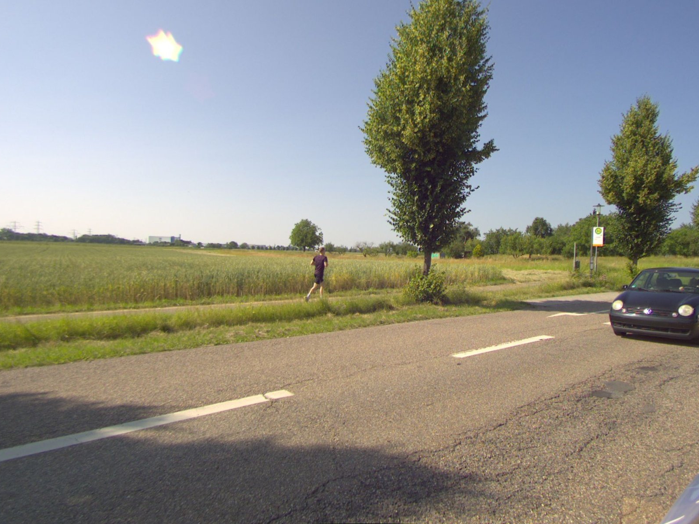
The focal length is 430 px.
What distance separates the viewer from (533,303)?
15541 millimetres

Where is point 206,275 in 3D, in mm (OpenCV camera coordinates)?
(-5156, 481, 15948)

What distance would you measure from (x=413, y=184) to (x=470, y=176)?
199cm

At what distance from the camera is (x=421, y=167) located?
44.9 ft

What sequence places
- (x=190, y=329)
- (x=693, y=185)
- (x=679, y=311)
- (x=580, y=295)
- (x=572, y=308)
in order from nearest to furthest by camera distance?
(x=679, y=311) < (x=190, y=329) < (x=572, y=308) < (x=580, y=295) < (x=693, y=185)

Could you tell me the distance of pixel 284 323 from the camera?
1088 cm

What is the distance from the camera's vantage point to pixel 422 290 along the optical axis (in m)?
14.3

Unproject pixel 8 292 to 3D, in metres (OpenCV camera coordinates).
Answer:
(-9.38, 0.80, 12.33)

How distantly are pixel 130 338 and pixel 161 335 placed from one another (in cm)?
57

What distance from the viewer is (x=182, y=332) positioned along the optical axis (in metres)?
9.45

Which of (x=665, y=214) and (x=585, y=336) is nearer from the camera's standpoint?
(x=585, y=336)

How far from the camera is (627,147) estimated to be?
26240 millimetres

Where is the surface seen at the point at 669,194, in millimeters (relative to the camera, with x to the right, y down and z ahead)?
(19269, -3927, 25308)

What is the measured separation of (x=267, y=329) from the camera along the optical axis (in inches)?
361

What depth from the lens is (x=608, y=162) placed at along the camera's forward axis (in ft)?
88.7

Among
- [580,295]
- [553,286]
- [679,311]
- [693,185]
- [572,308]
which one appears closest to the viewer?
[679,311]

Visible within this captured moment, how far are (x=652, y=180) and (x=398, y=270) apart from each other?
16.3m

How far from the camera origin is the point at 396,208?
48.5 feet

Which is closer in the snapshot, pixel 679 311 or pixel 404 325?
pixel 679 311

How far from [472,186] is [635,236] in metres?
18.1

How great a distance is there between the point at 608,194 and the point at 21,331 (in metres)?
29.4

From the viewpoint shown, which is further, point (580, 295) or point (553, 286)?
point (553, 286)

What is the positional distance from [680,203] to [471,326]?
2400 cm
